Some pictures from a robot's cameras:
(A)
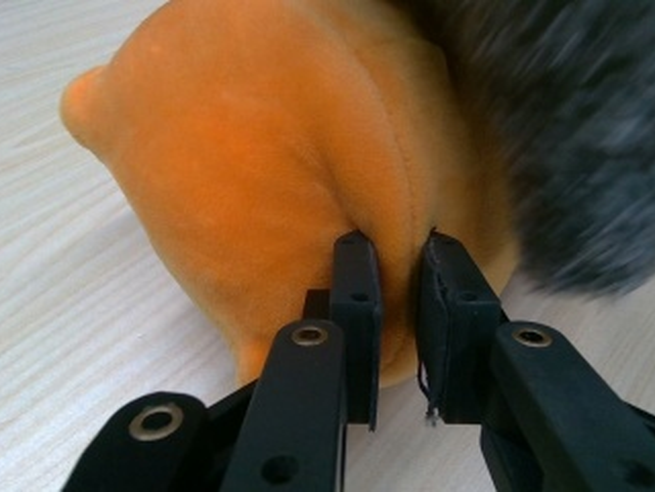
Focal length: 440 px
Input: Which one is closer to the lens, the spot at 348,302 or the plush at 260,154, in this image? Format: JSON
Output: {"answer": "spot at 348,302"}
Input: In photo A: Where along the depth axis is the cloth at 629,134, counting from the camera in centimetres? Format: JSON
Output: {"answer_cm": 9.2}
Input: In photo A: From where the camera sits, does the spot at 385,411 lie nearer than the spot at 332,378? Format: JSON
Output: {"answer": false}
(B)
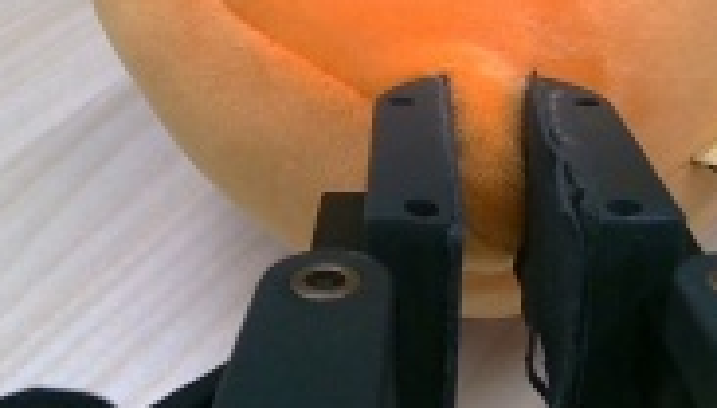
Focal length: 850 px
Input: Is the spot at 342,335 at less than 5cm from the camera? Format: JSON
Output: {"answer": false}
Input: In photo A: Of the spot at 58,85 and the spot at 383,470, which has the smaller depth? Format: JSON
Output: {"answer": "spot at 383,470"}
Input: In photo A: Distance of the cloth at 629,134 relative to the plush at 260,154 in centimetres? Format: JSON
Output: {"answer_cm": 8.1}
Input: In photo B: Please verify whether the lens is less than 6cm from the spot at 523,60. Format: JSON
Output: {"answer": false}
